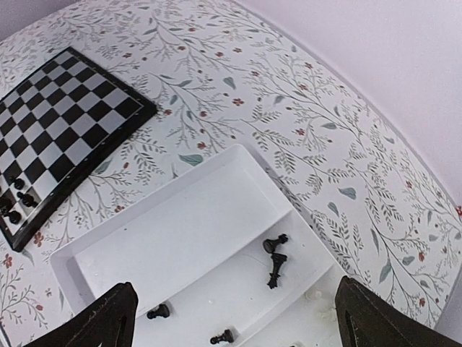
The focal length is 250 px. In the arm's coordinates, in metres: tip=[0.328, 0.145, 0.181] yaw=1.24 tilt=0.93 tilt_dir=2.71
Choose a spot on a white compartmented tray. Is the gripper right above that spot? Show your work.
White compartmented tray: pixel (185, 245)
Where the gripper would land: (213, 293)
Offset right in the picture ≈ -0.032 m
Offset up in the picture ≈ 0.053 m
Picture right, in the arm's axes = (cos(yaw), sin(yaw)) = (cos(1.24), sin(1.24)) = (0.325, 0.946)
Picture up, in the arm's axes = (-sin(yaw), cos(yaw)) = (-0.946, 0.325)
Move = offset right × picture right + offset up × picture up = -0.032 × (0.325, 0.946) + 0.053 × (-0.946, 0.325) = (-0.061, -0.013) m
New position = tip + move = (0.328, 0.145) + (-0.061, -0.013) = (0.267, 0.132) m
Length of the move = √((-0.061)² + (-0.013)²) = 0.062 m
Lined up (within 0.02 m)? 0.062 ≥ 0.02, so no
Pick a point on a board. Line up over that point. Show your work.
Board: pixel (71, 112)
Where the gripper would land: (213, 293)
Offset right in the picture ≈ -0.222 m
Offset up in the picture ≈ 0.229 m
Picture right, in the arm's axes = (cos(yaw), sin(yaw)) = (cos(1.24), sin(1.24)) = (0.325, 0.946)
Picture up, in the arm's axes = (-sin(yaw), cos(yaw)) = (-0.946, 0.325)
Move = offset right × picture right + offset up × picture up = -0.222 × (0.325, 0.946) + 0.229 × (-0.946, 0.325) = (-0.289, -0.136) m
New position = tip + move = (0.328, 0.145) + (-0.289, -0.136) = (0.039, 0.009) m
Length of the move = √((-0.289)² + (-0.136)²) = 0.319 m
Lined up before the move (within 0.02 m)? 0.319 ≥ 0.02, so no
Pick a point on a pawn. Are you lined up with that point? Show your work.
Pawn: pixel (162, 311)
Where the gripper would land: (213, 293)
Offset right in the picture ≈ -0.054 m
Offset up in the picture ≈ -0.022 m
Picture right, in the arm's axes = (cos(yaw), sin(yaw)) = (cos(1.24), sin(1.24)) = (0.325, 0.946)
Picture up, in the arm's axes = (-sin(yaw), cos(yaw)) = (-0.946, 0.325)
Move = offset right × picture right + offset up × picture up = -0.054 × (0.325, 0.946) + (-0.022) × (-0.946, 0.325) = (0.003, -0.058) m
New position = tip + move = (0.328, 0.145) + (0.003, -0.058) = (0.331, 0.087) m
Length of the move = √(0.003² + (-0.058)²) = 0.058 m
Lined up (within 0.02 m)? 0.058 ≥ 0.02, so no
